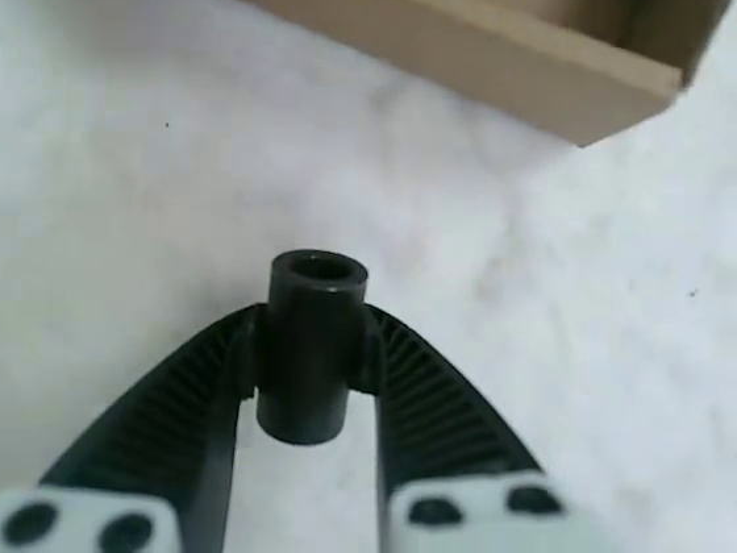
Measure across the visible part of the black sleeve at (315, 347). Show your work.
Physical span: about 2.1 cm
Opposite edges: (259, 342), (364, 353)
Span in pixels = sqrt((364 - 259)^2 + (353 - 342)^2) = 106 px
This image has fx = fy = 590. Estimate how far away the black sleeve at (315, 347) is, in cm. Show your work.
Depth = focal length * physical span / span in pixels = 590 * 2.1 / 106 = 11.7 cm
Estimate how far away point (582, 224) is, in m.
0.140
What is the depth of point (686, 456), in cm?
13.9
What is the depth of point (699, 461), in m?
0.139
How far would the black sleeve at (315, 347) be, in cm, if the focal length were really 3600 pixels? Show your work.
Depth = focal length * physical span / span in pixels = 3600 * 2.1 / 106 = 71.3 cm
